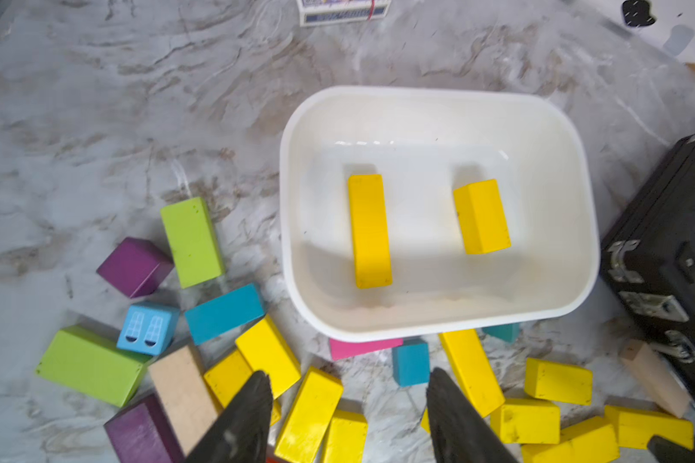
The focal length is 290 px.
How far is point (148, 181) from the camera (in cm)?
22.8
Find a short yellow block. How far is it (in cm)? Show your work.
Position in the image: (557, 382)
Endpoints: (525, 377), (592, 387)
Span in pixels = √((592 - 525)² + (387 - 377)²) = 68 px
Actual span ≈ 6.3 cm
Depth = focal length · actual span / span in pixels = 290 · 6.3 / 68 = 26.9 cm
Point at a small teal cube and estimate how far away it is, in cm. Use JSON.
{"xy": [150, 323], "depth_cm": 20.2}
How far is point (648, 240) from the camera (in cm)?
25.5
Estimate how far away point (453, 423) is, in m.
0.070
